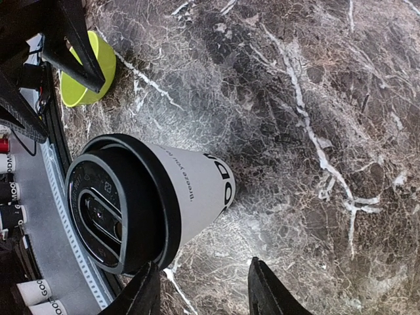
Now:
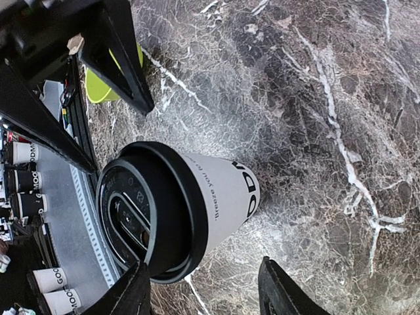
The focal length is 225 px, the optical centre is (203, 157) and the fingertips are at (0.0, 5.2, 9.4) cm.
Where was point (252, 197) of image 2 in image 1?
[227, 184]
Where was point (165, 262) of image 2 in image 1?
[140, 254]
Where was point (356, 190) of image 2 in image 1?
[328, 175]
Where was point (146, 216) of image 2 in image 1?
[115, 205]
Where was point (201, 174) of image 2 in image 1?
[171, 159]
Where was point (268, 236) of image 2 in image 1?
[246, 227]
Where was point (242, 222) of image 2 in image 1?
[219, 212]
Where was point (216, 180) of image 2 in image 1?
[187, 165]
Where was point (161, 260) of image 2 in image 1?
[137, 253]
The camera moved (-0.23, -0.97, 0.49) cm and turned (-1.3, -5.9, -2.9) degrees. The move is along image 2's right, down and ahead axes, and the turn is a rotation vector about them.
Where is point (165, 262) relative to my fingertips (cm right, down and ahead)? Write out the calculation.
Same point in image 1: (140, 254)
Lens distortion: too large to triangulate
Depth by eye ~ 10.3 cm
Right of the camera ~ -1.9 cm
Down from the camera ~ 5.2 cm
Offset = (right, down, depth) - fingertips = (-1.9, 5.2, 10.3) - (0.0, 5.2, 9.4) = (-1.9, 0.0, 0.9) cm
Between the fingers? maybe
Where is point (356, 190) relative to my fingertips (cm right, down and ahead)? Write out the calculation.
Same point in image 1: (328, 175)
Lens distortion: too large to triangulate
Depth by eye ~ 14.9 cm
Right of the camera ~ 12.1 cm
Down from the camera ~ 2.6 cm
Offset = (right, down, depth) - fingertips = (12.1, 2.6, 14.9) - (0.0, 5.2, 9.4) = (12.1, -2.6, 5.5) cm
Between the fingers? no
